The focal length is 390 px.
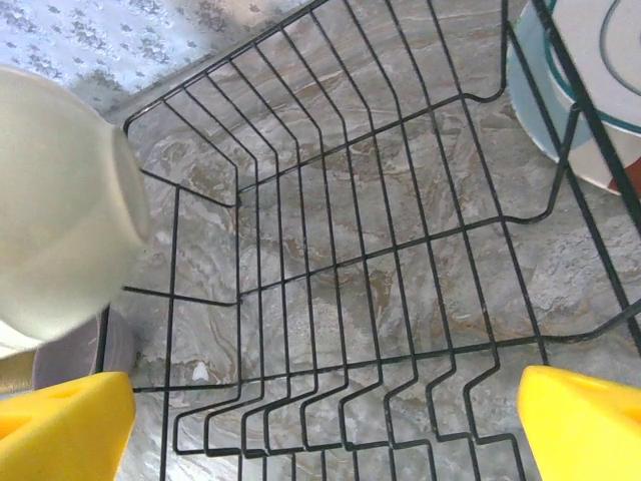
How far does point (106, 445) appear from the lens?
0.083 meters

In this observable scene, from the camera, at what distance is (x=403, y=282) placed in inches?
11.74

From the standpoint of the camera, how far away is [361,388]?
0.296 m

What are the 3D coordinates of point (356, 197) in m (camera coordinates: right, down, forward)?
(0.031, -0.038, 0.351)

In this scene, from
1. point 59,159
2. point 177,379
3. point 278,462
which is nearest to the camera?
point 59,159

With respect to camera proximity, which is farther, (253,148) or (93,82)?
(93,82)

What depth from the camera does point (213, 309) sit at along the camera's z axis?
1.308ft

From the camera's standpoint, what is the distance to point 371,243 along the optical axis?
33.1 cm

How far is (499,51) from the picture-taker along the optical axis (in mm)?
325

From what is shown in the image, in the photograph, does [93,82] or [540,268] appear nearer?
[540,268]

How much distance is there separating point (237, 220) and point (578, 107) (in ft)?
1.067

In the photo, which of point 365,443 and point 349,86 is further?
point 349,86

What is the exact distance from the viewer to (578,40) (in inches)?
10.56

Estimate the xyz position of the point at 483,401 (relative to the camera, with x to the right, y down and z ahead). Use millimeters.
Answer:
(105, 104, 252)

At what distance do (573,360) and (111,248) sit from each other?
10.12 inches

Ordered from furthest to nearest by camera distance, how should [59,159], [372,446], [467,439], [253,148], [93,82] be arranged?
[93,82] > [253,148] > [372,446] > [467,439] > [59,159]

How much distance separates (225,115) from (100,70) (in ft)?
0.916

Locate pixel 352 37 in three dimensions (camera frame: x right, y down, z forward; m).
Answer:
(0.033, -0.220, 0.420)

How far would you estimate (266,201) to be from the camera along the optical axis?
1.337 ft

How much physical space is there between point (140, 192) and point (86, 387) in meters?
0.097

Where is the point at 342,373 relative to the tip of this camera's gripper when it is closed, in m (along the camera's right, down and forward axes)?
(0.015, 0.069, 0.215)

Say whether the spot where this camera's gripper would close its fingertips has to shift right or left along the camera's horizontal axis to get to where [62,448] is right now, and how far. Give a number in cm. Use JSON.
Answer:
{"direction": "left", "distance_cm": 4.8}

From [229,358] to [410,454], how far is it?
0.183 meters

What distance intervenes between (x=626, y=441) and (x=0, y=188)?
0.522ft

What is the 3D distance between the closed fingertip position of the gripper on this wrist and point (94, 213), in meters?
0.099

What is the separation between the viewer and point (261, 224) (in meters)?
0.401

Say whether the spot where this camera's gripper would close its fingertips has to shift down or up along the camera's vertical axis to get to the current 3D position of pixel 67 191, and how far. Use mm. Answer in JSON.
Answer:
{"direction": "up", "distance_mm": 51}
